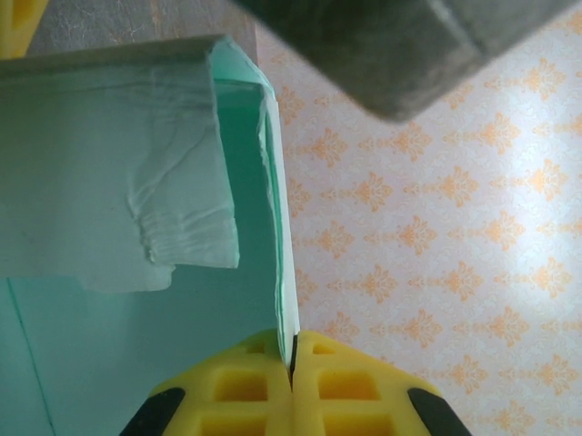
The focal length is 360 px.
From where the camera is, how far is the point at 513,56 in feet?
1.666

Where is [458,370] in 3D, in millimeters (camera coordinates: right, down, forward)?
(251, 238, 539)

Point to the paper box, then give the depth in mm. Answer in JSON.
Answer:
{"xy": [110, 182], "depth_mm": 67}

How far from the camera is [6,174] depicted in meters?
0.068

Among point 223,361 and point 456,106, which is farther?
point 456,106

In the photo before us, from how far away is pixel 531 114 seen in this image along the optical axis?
50.8cm

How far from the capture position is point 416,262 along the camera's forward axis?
0.540 meters

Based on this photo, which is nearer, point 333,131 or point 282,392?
point 282,392

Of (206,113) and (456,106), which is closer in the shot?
(206,113)

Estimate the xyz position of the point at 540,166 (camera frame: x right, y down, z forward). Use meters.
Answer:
(0.356, -0.070, 0.510)

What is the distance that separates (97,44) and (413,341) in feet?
1.782

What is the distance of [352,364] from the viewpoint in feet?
0.235

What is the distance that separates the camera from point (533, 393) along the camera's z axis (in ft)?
1.725

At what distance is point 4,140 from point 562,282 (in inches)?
25.23

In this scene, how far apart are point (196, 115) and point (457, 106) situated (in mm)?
546

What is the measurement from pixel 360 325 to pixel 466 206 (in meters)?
0.242

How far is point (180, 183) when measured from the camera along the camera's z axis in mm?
66

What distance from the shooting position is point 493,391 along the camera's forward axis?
0.534 meters
